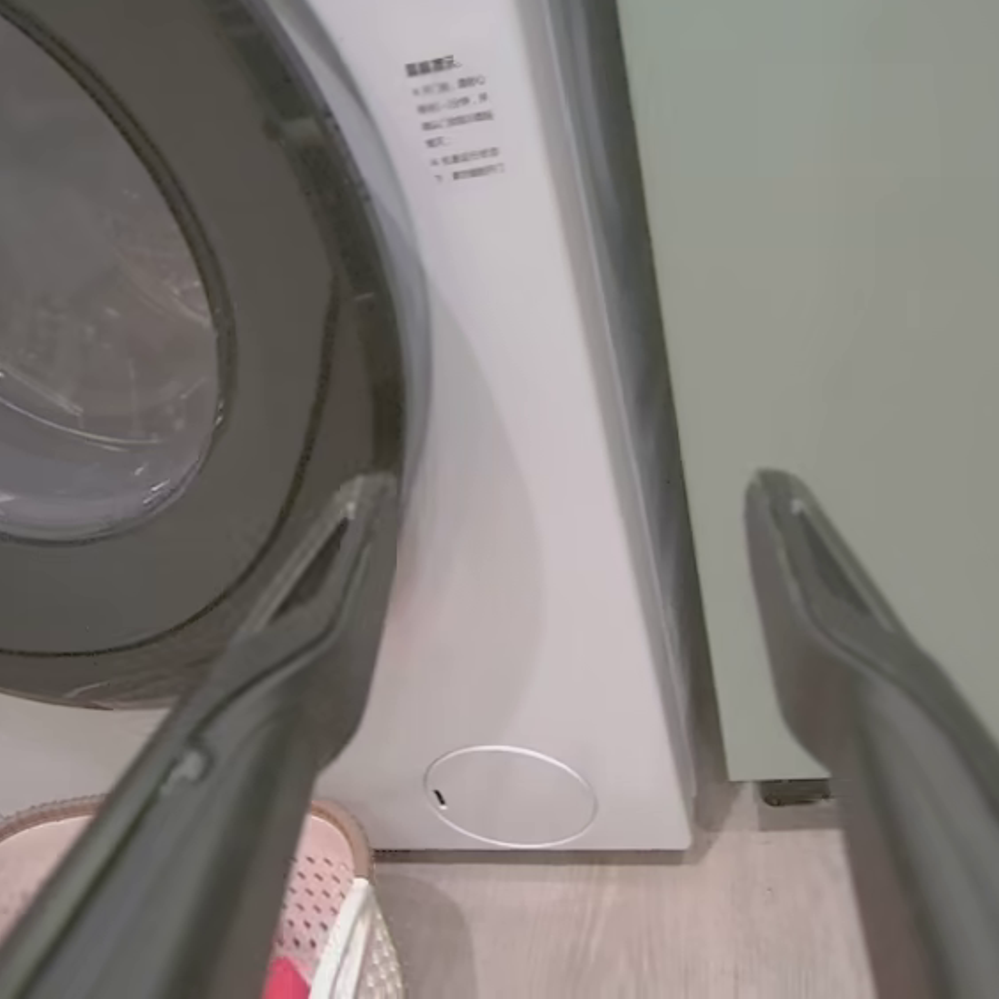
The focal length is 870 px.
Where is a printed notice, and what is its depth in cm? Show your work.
Pixel: (461, 151)
Edges: (442, 55), (467, 182)
Span in the image = sqrt((467 - 442)^2 + (182 - 55)^2) = 129 px
Actual span: about 4.8 cm
Distance from the camera = focal length * actual span / span in the image = 870 * 4.8 / 129 = 32.4 cm
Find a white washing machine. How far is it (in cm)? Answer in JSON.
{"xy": [27, 92], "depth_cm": 36.1}
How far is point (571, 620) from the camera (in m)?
0.483
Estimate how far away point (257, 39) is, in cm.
30.7
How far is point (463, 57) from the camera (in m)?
0.332
